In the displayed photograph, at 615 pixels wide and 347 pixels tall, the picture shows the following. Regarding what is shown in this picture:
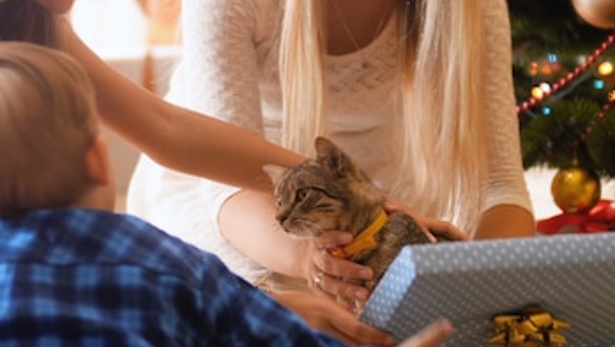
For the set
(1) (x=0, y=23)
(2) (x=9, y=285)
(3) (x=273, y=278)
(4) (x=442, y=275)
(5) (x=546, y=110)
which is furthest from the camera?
(5) (x=546, y=110)

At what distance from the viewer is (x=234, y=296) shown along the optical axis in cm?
121

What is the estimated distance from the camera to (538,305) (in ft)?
5.02

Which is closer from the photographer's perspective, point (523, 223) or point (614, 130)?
point (523, 223)

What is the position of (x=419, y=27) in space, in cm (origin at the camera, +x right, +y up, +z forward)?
(18, 23, 211)

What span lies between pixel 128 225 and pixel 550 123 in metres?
1.41

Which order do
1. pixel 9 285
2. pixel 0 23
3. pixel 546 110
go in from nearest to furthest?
pixel 9 285, pixel 0 23, pixel 546 110

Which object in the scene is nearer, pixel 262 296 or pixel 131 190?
pixel 262 296

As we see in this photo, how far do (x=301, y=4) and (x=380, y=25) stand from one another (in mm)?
206

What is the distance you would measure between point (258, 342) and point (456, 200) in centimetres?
92

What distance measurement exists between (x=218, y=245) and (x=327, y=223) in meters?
0.46

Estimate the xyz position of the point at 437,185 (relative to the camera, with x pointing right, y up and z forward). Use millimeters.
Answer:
(203, -18, 2061)

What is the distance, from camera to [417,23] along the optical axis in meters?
2.11

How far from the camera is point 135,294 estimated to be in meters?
1.14

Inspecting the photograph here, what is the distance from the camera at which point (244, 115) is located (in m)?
1.95

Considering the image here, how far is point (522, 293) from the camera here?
4.88 ft

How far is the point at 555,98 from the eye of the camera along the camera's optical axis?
2.53 meters

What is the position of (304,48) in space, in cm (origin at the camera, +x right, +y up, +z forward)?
(0, 19, 201)

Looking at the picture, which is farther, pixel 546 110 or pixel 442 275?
pixel 546 110

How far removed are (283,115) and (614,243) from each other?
76 cm

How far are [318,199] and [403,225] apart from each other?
116 mm

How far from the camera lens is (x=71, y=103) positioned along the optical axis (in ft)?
3.73

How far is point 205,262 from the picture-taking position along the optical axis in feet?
3.97
